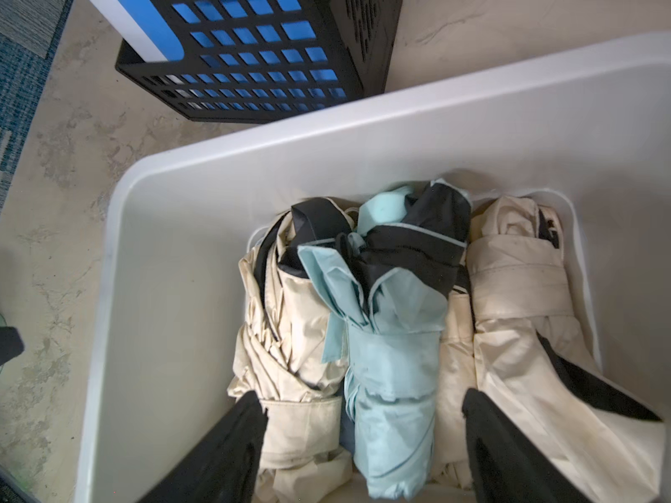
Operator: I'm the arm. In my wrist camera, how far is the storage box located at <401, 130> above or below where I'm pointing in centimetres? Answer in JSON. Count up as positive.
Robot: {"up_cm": 7.5}
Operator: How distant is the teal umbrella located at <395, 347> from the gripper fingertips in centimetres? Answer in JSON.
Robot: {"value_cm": 5.7}
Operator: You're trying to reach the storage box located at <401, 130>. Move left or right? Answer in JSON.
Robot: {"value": "right"}
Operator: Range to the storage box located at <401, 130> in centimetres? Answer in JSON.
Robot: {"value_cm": 13.8}
